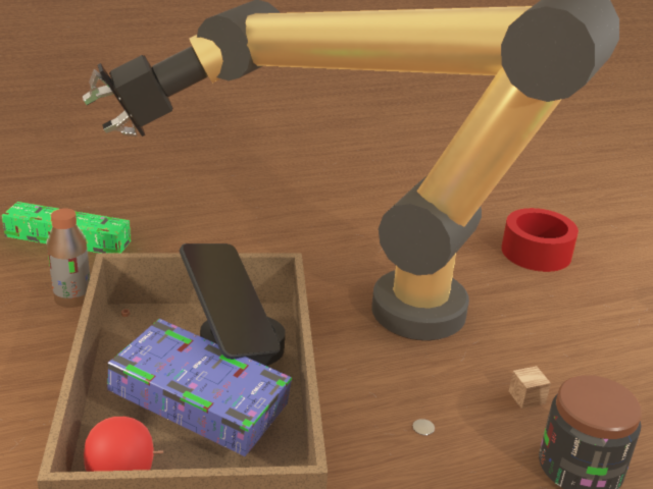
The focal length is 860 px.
What's the difference between how far the box at x=93, y=227 is and how far the phone at x=229, y=301 is from the camera?
=> Roughly 9.3 inches.
What's the difference between how far the spot at pixel x=366, y=266 is and how far the block at x=530, y=387 is from the camera?
=> Roughly 10.1 inches.
What's the difference between how far the spot at pixel x=496, y=338 is and how far the spot at pixel x=606, y=457 is from the camera?
=> Roughly 10.1 inches.
What's the difference between how far the spot at pixel x=292, y=283 is and how far the spot at pixel x=435, y=469 is from the camera?
=> Roughly 8.7 inches.
Work out how far the spot at pixel x=67, y=465 is from the camera's viewpoint.
=> Roughly 33.6 inches.
Give me the direct distance from the block at x=530, y=387 to the box at x=93, y=227.
=> Roughly 25.1 inches.
How far back from the lens is the spot at pixel x=584, y=0?
=> Roughly 33.9 inches.
